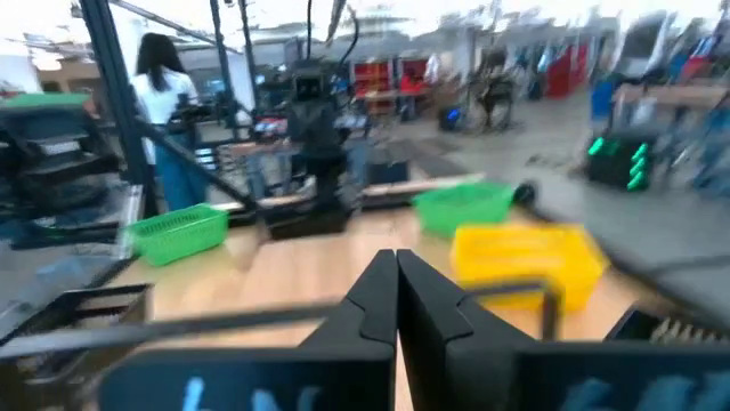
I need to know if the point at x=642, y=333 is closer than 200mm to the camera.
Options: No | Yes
No
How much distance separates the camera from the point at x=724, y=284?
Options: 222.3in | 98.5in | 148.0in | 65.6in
65.6in
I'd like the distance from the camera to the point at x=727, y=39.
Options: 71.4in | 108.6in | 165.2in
108.6in
